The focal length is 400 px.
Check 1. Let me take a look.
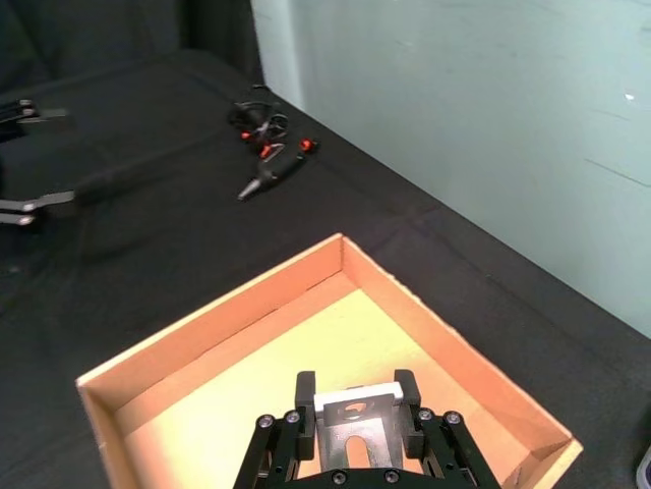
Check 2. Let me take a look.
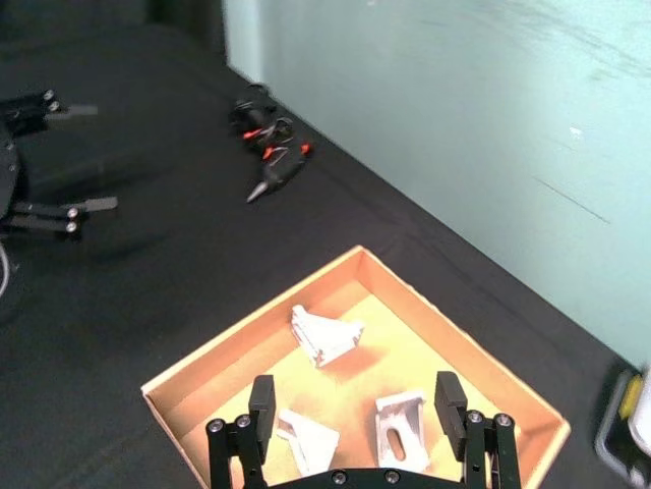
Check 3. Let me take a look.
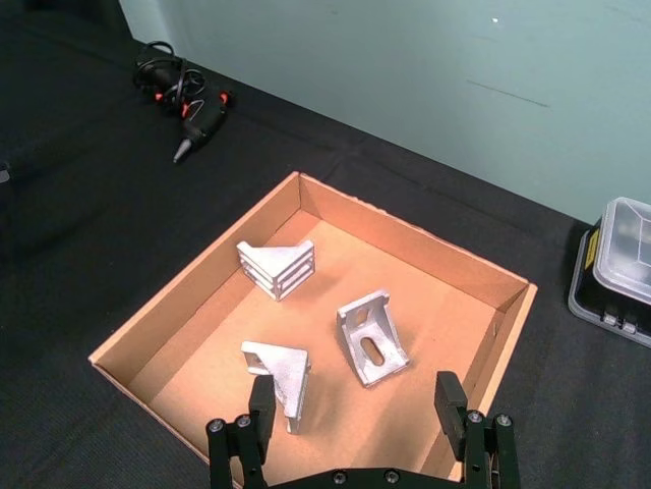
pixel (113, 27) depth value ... 31.8 in
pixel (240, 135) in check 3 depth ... 16.9 in
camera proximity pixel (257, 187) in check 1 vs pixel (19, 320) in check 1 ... Pixel (19, 320) in check 1
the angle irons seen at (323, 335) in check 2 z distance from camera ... 11.4 in
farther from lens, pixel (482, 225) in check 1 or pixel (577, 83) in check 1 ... Pixel (482, 225) in check 1
